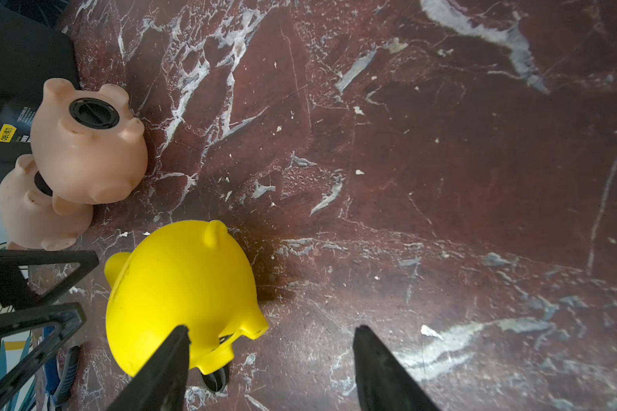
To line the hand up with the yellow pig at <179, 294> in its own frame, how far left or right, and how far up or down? Go 56 mm to the left and 42 mm down.
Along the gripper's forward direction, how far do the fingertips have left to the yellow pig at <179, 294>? The yellow pig at <179, 294> is 58 mm ahead.
